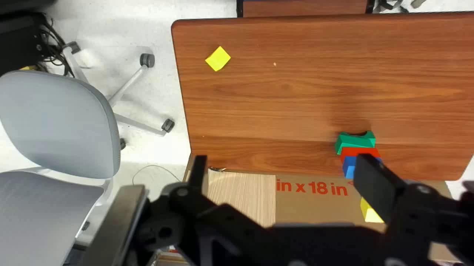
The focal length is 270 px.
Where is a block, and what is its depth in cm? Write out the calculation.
Position in the image: (217, 59)
Opposite edges: (210, 66), (226, 52)
Apparent size = √((226 - 210)² + (66 - 52)²) = 21 px
Real size ≈ 4.1 cm
Depth = focal length · real size / apparent size = 270 · 4.1 / 21 = 52.7 cm
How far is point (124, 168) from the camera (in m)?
1.781
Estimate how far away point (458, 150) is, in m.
0.556
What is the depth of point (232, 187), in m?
0.645
